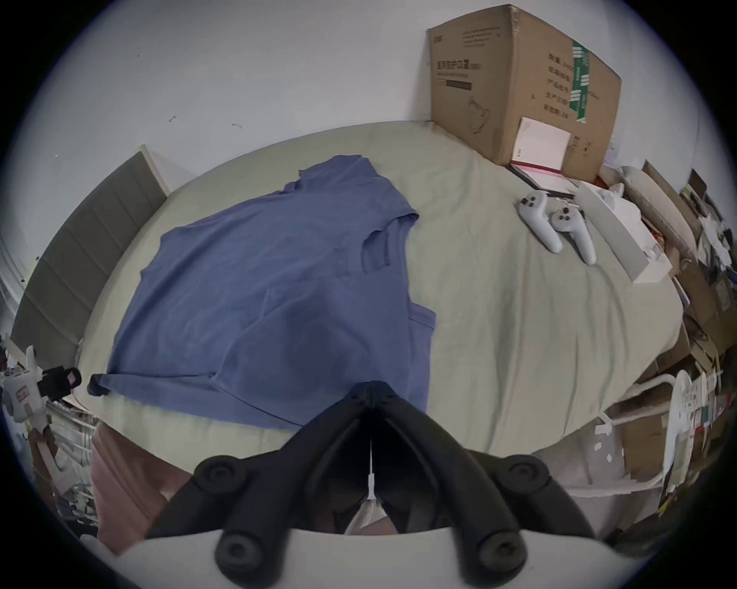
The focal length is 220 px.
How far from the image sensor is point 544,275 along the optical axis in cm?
24.7

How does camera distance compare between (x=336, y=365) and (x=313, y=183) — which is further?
(x=313, y=183)

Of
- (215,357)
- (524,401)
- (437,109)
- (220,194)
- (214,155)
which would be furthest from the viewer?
(214,155)

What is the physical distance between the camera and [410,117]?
81.1 cm

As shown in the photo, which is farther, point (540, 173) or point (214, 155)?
point (214, 155)

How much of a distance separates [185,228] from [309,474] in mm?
680

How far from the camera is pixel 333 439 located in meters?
0.064

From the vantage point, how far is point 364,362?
0.202m

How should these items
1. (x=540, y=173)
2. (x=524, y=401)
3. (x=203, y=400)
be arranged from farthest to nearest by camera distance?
(x=540, y=173)
(x=203, y=400)
(x=524, y=401)

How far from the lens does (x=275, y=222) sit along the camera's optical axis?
374 millimetres

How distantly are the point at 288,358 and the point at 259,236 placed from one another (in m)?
0.251

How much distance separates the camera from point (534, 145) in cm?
39.9

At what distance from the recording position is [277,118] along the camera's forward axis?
0.736 meters

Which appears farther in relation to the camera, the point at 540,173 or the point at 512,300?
the point at 540,173

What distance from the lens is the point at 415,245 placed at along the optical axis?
296 mm

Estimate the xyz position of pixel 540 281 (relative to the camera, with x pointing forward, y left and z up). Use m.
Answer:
(0.242, -0.239, 0.019)

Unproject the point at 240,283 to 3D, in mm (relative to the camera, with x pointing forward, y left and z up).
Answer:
(293, 193, 17)

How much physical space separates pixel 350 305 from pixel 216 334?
7.47 inches

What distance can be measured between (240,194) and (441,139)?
660mm

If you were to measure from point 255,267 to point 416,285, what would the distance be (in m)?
0.241

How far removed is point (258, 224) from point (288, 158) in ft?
1.283

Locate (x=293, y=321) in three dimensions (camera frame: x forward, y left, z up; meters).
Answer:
(0.237, 0.085, -0.031)

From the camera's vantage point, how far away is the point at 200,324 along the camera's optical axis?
10.17 inches
